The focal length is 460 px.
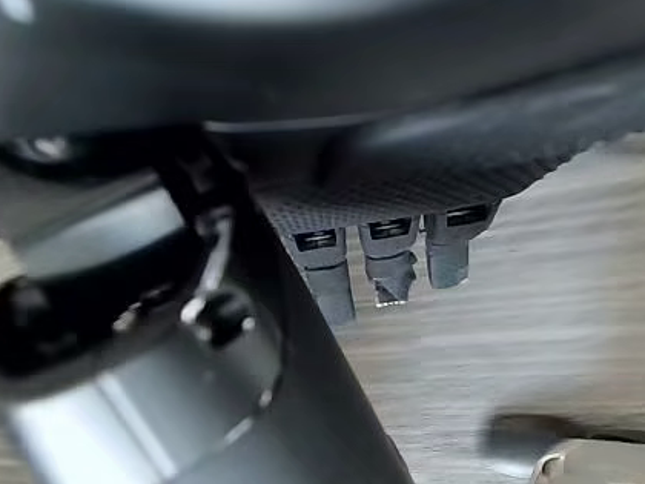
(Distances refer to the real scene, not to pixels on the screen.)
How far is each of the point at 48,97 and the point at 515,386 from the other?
2.183ft

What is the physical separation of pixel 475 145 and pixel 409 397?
2.089ft

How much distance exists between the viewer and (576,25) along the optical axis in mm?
54

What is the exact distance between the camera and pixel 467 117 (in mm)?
65

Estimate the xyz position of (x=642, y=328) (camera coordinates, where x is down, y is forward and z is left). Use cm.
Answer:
(10.7, 56.9, -39.6)

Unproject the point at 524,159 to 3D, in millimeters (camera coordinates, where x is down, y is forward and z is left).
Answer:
(-13, 76, -33)

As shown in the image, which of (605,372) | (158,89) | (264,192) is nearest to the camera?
(158,89)

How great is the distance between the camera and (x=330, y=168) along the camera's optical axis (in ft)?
0.23

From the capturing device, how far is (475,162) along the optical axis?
75 millimetres

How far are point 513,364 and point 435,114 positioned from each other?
24.66 inches

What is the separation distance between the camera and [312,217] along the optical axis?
8.9cm

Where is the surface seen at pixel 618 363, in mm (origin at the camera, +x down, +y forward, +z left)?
(153, 577, -372)

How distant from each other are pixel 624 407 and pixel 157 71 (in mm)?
695

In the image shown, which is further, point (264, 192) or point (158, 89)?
point (264, 192)

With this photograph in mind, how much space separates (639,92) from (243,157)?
55 millimetres

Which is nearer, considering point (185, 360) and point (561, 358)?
point (185, 360)

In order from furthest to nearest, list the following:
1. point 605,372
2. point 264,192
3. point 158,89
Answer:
point 605,372, point 264,192, point 158,89

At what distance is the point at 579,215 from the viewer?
0.59 meters

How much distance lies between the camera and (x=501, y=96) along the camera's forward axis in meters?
0.06

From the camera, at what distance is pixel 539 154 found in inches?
2.94

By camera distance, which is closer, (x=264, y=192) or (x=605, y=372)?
(x=264, y=192)

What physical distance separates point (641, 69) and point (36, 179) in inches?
3.02

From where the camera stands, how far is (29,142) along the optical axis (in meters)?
0.06
